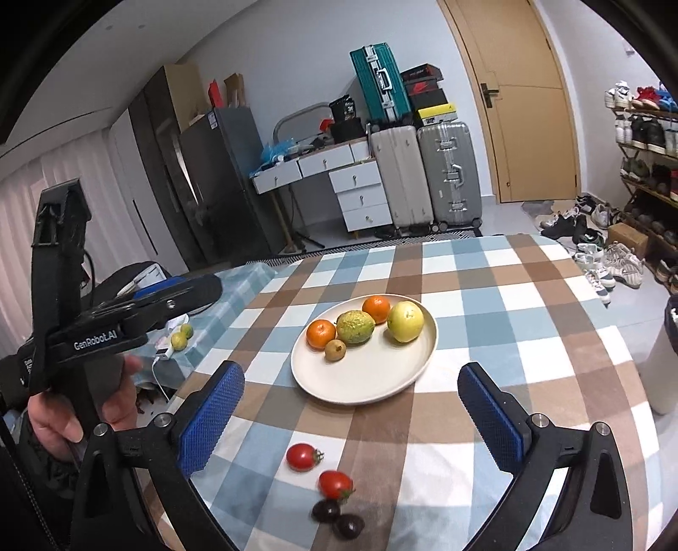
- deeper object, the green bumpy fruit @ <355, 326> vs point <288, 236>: point <288, 236>
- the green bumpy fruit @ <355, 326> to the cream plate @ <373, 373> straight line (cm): 6.5
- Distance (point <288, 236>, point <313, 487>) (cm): 227.0
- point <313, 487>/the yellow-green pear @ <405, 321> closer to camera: point <313, 487>
